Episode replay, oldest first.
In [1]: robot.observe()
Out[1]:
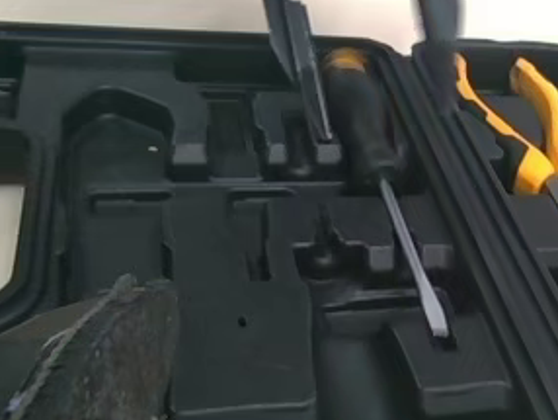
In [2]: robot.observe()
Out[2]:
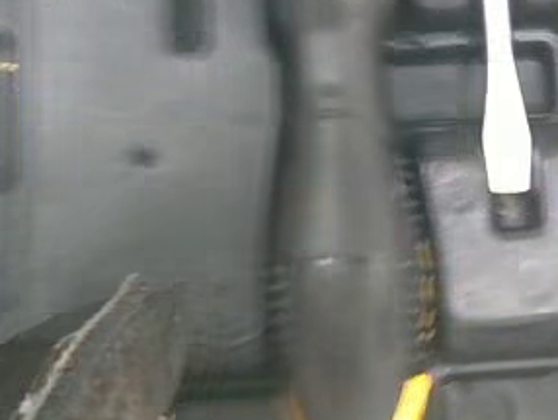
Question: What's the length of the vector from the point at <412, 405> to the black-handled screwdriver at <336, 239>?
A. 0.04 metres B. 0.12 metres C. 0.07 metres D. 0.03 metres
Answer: D

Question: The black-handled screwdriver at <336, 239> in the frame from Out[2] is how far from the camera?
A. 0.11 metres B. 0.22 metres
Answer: A

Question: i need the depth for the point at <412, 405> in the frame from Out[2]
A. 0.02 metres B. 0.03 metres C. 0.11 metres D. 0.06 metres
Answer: C

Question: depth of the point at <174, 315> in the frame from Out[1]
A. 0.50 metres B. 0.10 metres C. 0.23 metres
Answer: B

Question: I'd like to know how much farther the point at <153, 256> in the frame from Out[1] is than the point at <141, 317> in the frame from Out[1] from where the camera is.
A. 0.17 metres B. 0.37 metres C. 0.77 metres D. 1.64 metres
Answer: A

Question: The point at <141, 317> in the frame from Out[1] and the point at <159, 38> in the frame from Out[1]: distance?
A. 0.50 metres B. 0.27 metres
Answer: B

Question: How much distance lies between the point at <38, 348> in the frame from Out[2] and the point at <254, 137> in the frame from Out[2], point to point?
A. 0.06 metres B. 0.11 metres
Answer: A

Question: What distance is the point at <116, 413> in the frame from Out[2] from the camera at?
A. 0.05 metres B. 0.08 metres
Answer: B

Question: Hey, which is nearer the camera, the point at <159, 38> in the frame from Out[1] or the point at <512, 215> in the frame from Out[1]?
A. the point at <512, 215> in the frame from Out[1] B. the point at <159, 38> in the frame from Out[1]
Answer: A

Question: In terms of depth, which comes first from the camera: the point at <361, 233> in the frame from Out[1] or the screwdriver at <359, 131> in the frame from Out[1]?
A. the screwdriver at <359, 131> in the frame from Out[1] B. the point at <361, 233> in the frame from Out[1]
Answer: B

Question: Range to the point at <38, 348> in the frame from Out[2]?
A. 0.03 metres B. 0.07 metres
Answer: B

